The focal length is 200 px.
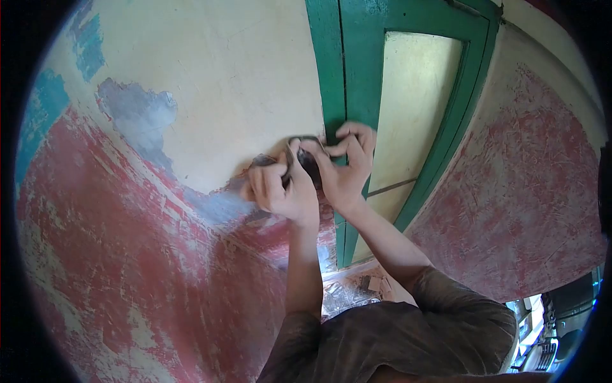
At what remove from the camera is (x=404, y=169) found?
0.49 meters

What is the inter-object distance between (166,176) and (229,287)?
0.27 metres

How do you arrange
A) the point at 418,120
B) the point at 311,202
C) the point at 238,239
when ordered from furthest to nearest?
the point at 238,239 → the point at 418,120 → the point at 311,202

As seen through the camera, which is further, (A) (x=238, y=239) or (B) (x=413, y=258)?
(A) (x=238, y=239)

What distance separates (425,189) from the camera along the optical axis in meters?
0.63

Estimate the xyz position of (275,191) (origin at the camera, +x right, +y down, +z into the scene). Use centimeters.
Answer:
(-5.1, -0.1, 25.7)

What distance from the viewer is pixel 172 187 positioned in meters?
0.27

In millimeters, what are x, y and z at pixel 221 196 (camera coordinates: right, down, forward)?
(-169, 8, 333)

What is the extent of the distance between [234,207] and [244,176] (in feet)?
0.31

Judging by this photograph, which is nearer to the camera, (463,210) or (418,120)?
(418,120)

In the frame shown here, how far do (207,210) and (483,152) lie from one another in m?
0.69

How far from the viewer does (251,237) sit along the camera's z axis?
0.51 m

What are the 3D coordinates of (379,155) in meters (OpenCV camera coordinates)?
(0.142, -0.079, 0.408)

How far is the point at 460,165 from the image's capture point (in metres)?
0.49

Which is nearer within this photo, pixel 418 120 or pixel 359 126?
pixel 359 126

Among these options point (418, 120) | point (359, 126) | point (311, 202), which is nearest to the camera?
point (359, 126)

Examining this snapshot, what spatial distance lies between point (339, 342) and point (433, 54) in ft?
1.66

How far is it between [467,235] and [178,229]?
82.5cm

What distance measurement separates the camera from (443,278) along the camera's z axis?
0.28m

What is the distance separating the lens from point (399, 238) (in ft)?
1.13

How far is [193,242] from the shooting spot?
308 mm

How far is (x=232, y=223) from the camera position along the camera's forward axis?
0.42m

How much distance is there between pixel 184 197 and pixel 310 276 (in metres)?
0.28
